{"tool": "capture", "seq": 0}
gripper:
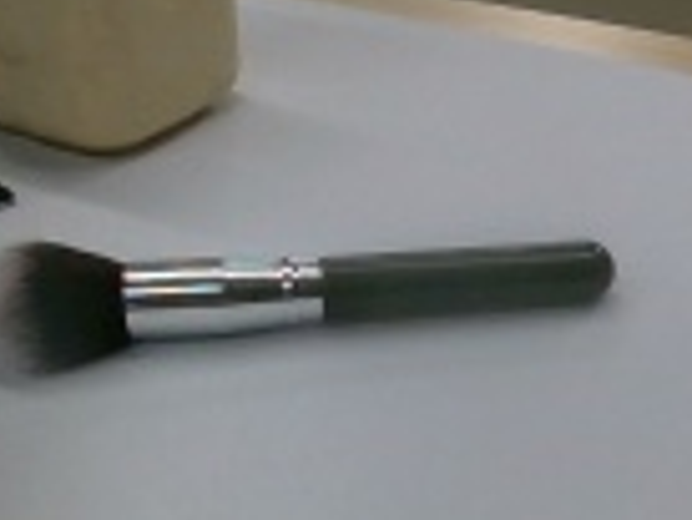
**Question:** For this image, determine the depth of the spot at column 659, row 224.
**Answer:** About 333 millimetres.

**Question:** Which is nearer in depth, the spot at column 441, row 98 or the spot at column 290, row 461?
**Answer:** The nearer one is the spot at column 290, row 461.

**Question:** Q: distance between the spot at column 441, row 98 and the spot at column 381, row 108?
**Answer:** Roughly 24 millimetres in a straight line.

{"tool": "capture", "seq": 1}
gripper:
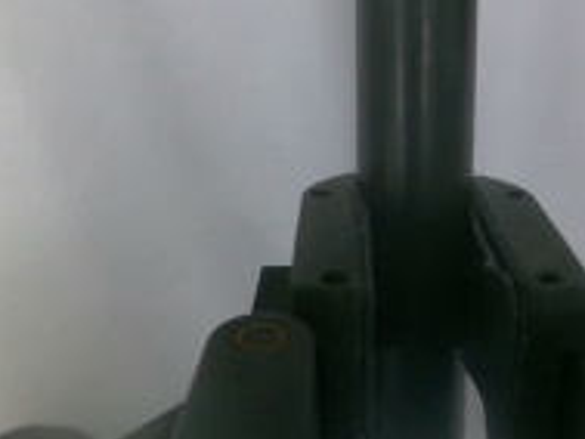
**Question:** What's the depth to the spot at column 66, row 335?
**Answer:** Around 143 millimetres.

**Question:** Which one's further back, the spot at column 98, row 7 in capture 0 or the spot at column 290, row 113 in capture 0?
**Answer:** The spot at column 290, row 113 in capture 0 lies farther out.

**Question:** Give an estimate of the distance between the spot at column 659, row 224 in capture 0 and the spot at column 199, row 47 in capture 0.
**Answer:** Around 174 millimetres.

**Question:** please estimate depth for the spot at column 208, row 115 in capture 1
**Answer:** Somewhere near 136 millimetres.

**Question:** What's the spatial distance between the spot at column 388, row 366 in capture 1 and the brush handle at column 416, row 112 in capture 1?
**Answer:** Just about 34 millimetres.

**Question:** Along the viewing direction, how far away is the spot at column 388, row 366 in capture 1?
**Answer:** Estimated at 90 millimetres.

